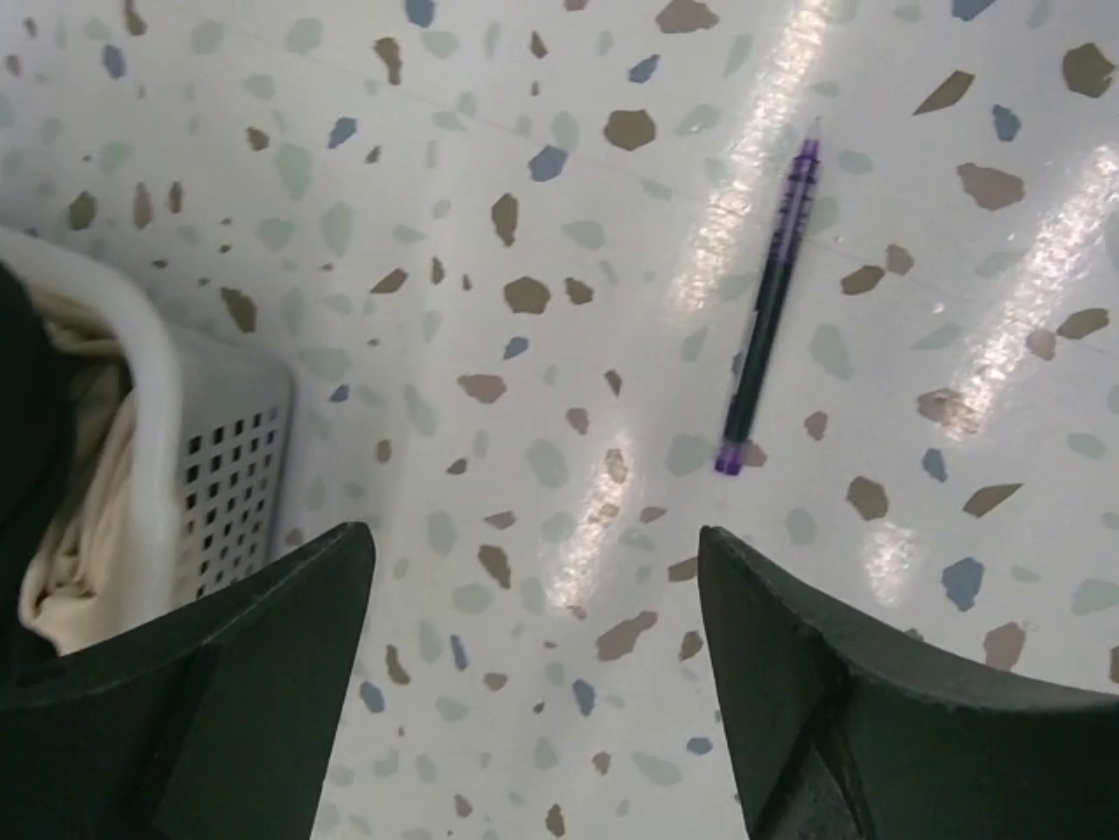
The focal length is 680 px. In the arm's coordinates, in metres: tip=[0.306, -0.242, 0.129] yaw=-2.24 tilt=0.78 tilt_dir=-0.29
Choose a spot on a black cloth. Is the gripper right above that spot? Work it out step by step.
Black cloth: at (37, 415)
Going straight down, the gripper lands at: (653, 452)
Offset right in the image ~ -0.133 m
Offset up in the image ~ 0.023 m
Image right, in the arm's axes = (cos(yaw), sin(yaw)) = (cos(-2.24), sin(-2.24)) = (-0.620, -0.784)
Image up, in the arm's axes = (-sin(yaw), cos(yaw)) = (0.784, -0.620)
Move = offset right * image right + offset up * image up = -0.133 * (-0.620, -0.784) + 0.023 * (0.784, -0.620) = (0.100, 0.090) m
New position = tip + move = (0.306, -0.242) + (0.100, 0.090) = (0.406, -0.152) m
Distance to move = sqrt(0.100**2 + 0.090**2) = 0.135 m
Lined up (within 0.02 m)? 0.135 >= 0.02, so no
